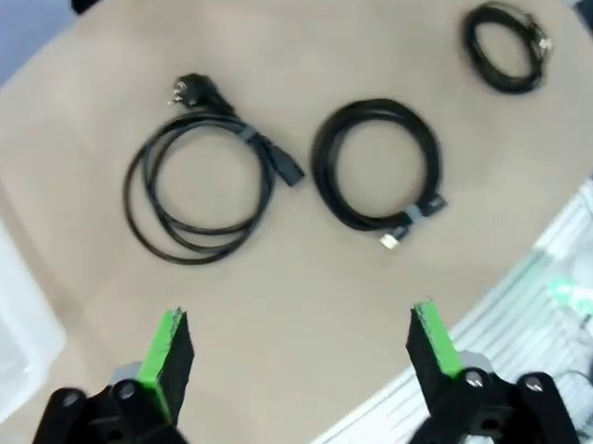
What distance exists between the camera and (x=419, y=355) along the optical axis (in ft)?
0.40

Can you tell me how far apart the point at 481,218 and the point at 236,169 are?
0.996 feet

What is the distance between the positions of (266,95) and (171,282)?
0.23 m

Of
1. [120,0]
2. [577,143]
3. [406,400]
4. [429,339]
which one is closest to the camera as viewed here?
[429,339]

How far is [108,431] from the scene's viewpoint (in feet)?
0.29

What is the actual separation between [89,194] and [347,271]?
1.006 feet

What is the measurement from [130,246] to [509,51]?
1.841ft

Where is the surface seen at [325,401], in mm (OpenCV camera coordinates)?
(34, 213, 432)

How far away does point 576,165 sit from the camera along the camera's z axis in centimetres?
47.6

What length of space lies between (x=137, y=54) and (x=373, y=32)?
288 millimetres

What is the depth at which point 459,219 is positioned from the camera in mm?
451

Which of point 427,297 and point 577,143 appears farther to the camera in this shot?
point 577,143

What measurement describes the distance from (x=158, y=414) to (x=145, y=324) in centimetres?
36.0

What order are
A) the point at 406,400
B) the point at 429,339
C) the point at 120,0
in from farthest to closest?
the point at 406,400, the point at 120,0, the point at 429,339

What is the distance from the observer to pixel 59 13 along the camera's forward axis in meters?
1.22

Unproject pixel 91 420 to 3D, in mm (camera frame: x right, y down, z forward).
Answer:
(-54, 53, 85)

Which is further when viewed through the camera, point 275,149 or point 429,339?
point 275,149

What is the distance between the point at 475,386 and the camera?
89 mm

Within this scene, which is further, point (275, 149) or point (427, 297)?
point (427, 297)

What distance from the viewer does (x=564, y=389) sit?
636mm

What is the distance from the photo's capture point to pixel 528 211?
0.46 m

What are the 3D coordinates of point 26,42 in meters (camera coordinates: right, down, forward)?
(-1.101, -0.723, 1.205)

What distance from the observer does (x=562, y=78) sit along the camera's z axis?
0.48 meters
